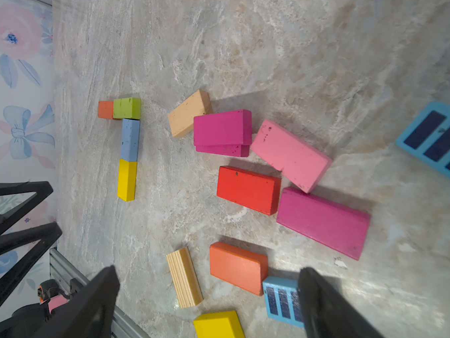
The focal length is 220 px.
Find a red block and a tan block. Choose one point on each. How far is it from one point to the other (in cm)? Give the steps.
Red block: at (246, 188), depth ≈ 20.8 cm
Tan block: at (196, 106), depth ≈ 25.1 cm
Difference in the image plane ≈ 9.4 cm
Depth difference = 25.1 - 20.8 = 4.3 cm
Distance = √(difference in the image plane² + depth difference²) = √(9.4² + 4.3²) = 10.3 cm
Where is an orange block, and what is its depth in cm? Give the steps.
Position in the image: (240, 266)
Edge pixels: (209, 259), (266, 277)
Size in pixels = √((266 - 209)² + (277 - 259)²) = 60 px
True size ≈ 6.2 cm
Distance from the camera = focal length × true size / size in pixels = 220 × 6.2 / 60 = 22.7 cm
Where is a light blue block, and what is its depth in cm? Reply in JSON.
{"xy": [129, 124], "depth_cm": 34.4}
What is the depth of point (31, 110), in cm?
66.7
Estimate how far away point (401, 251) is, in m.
0.148
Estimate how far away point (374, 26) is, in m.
0.156
